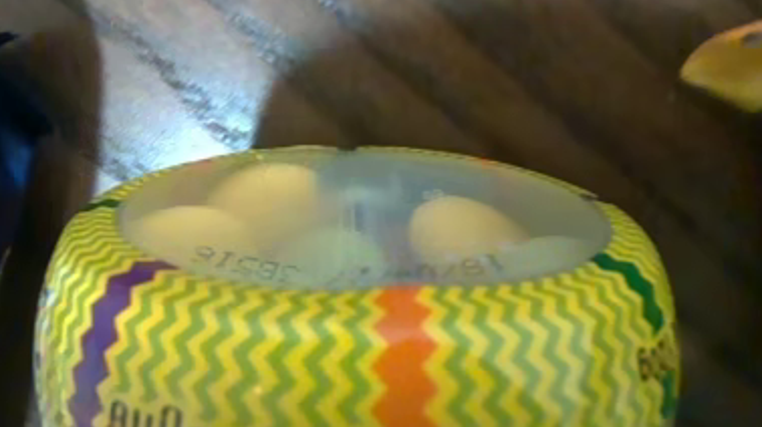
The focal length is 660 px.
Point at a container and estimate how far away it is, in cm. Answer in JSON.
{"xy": [357, 331], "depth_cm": 5.0}
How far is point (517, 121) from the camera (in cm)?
8.4
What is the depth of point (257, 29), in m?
0.087
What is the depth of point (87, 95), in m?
0.093
